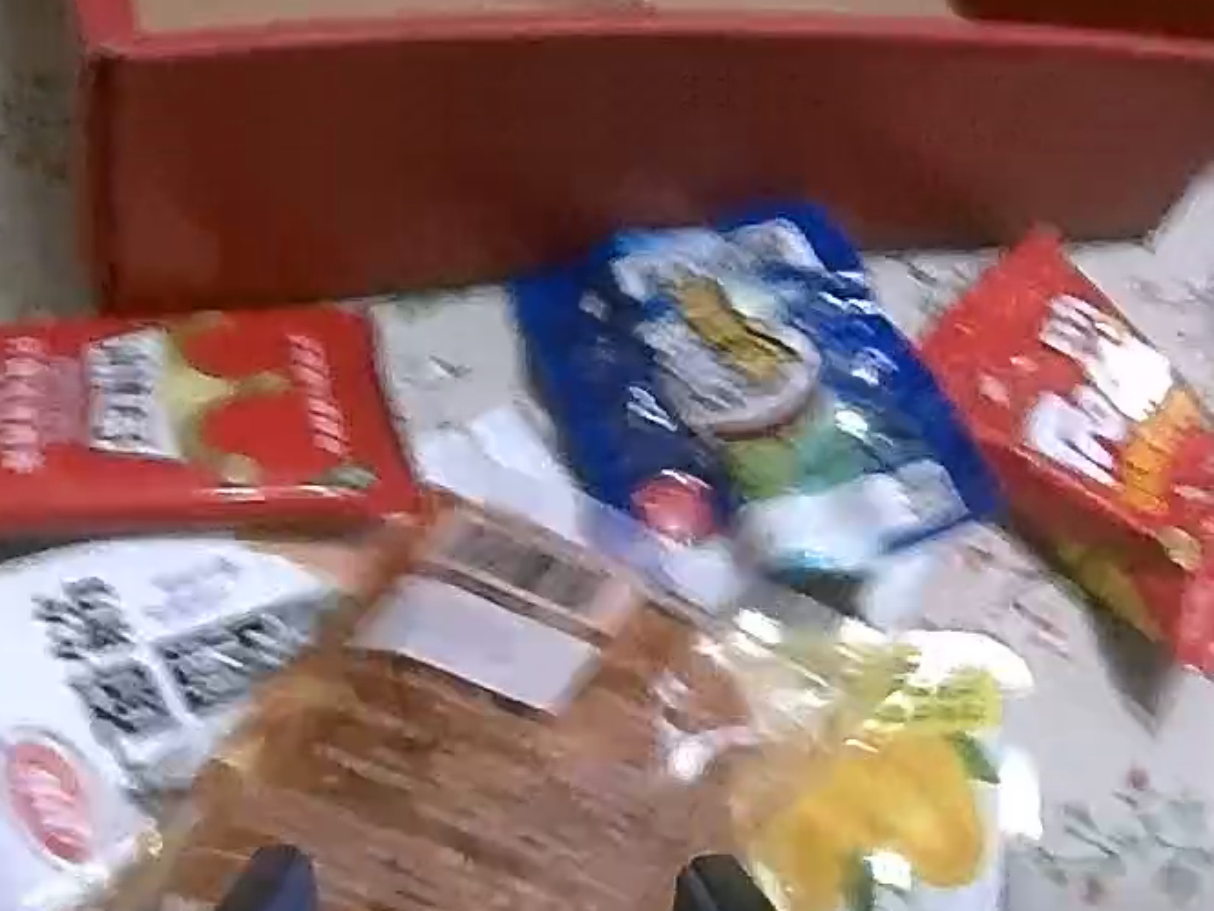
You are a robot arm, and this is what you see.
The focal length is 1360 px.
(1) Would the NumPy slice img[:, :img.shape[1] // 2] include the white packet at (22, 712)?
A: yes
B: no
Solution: A
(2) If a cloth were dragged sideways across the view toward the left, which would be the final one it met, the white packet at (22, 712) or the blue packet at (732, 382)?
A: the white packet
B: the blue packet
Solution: A
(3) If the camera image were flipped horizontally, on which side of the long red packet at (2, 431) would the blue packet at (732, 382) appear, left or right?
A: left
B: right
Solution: A
